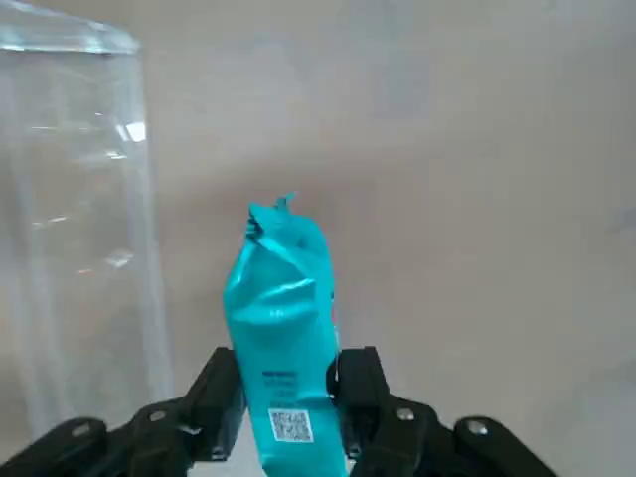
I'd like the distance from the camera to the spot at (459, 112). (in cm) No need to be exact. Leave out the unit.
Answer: 27
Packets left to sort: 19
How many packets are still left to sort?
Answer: 19 packets
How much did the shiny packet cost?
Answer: The photo doesn't show a price, so I can't tell what it cost.
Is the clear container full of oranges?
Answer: No, it looks empty.
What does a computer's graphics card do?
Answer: It processes images and video so they can be shown on a screen.
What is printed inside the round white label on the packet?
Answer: The white label is square, with a QR code.
